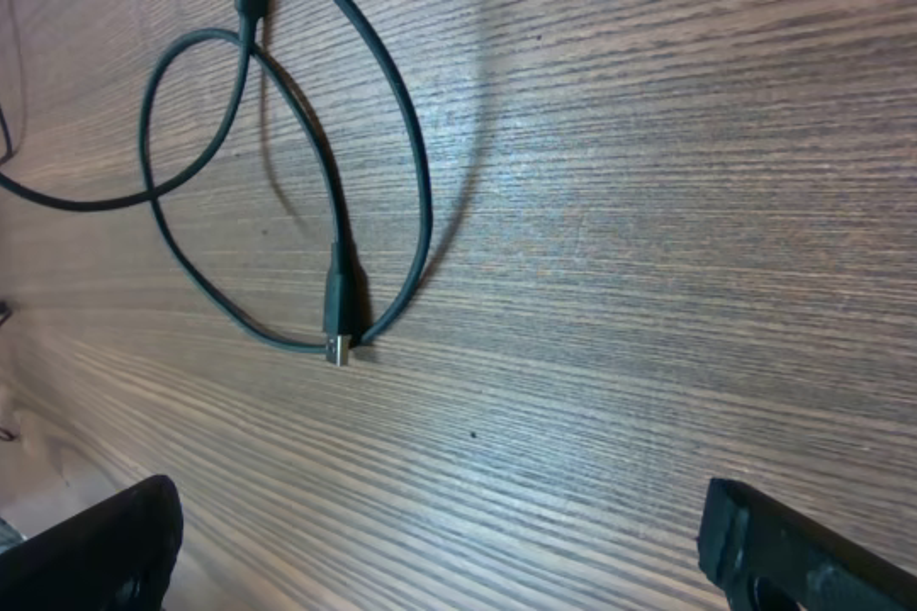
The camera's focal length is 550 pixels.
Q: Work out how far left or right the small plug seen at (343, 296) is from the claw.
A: Left 1.7 inches.
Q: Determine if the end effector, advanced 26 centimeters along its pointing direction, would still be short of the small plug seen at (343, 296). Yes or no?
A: No.
